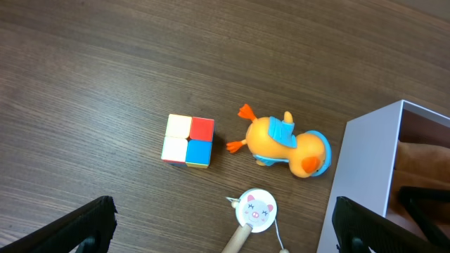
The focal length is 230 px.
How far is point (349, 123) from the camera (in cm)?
31.5
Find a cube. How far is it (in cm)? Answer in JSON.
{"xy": [199, 147], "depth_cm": 23.8}
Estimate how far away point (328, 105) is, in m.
0.325
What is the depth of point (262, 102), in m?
0.314
